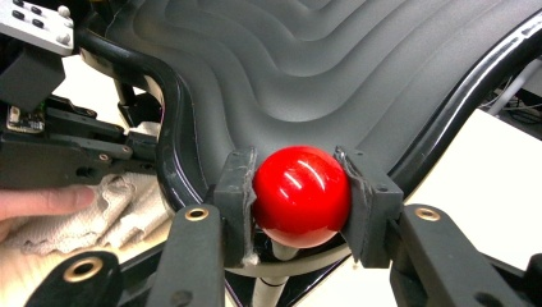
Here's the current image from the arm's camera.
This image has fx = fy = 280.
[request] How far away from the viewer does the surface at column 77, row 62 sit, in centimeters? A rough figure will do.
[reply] The camera is 37 centimeters from the surface at column 77, row 62.
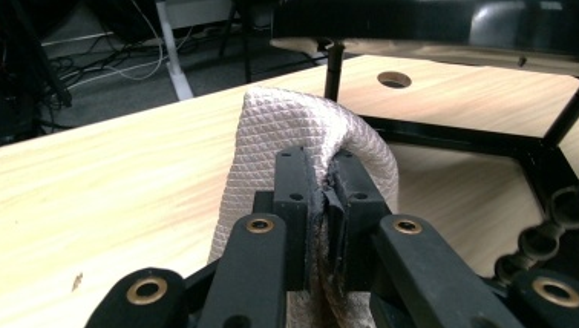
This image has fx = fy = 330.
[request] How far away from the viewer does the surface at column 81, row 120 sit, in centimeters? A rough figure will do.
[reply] The camera is 143 centimeters from the surface at column 81, row 120.
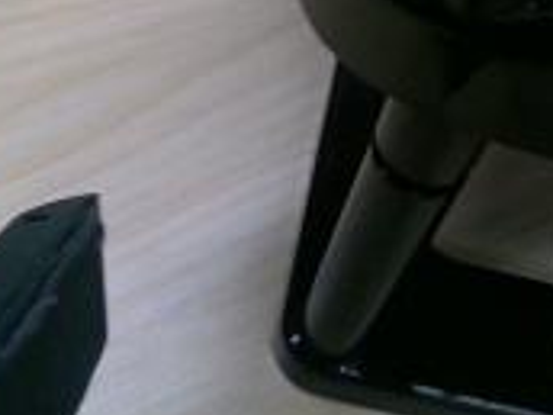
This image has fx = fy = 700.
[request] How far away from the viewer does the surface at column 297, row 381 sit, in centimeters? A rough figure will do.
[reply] The camera is 16 centimeters from the surface at column 297, row 381.
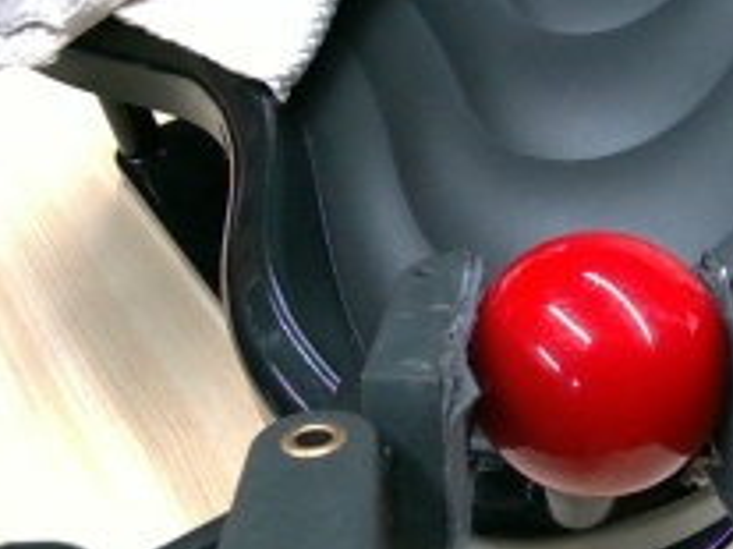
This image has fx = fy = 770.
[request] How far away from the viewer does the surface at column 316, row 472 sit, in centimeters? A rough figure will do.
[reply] The camera is 7 centimeters from the surface at column 316, row 472.
